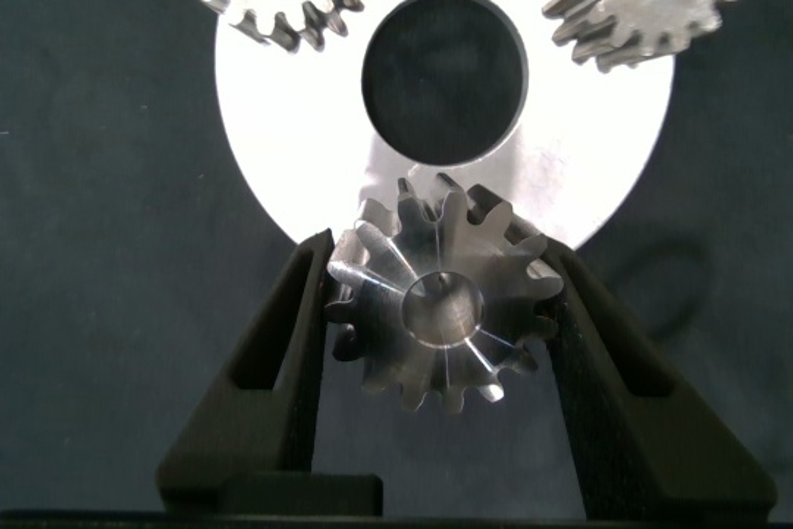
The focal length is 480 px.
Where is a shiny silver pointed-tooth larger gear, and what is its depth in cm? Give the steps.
Location: (442, 288)
Endpoints: (335, 251), (531, 338)
Size in the image = √((531 − 335)² + (338 − 251)²) = 214 px
Real size ≈ 4.5 cm
Depth = focal length × real size / size in the image = 480 × 4.5 / 214 = 10.1 cm
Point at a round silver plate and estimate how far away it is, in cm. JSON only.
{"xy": [319, 162], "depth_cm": 15.3}
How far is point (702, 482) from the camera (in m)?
0.065
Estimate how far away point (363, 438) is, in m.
0.191
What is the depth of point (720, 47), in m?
0.153
